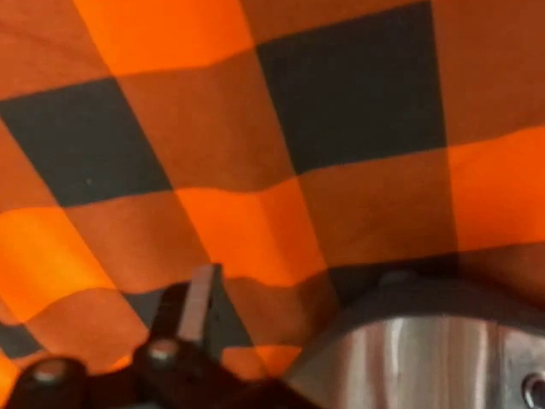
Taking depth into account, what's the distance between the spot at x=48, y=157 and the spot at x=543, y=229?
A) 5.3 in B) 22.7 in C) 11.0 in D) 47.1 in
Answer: A
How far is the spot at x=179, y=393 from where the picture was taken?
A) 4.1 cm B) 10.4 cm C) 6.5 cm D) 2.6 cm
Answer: B
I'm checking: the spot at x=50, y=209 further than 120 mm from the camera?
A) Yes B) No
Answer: A
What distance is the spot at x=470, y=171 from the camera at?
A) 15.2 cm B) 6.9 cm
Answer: A
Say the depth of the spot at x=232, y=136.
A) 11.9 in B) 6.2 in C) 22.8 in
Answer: B
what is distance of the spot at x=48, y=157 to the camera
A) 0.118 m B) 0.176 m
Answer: B
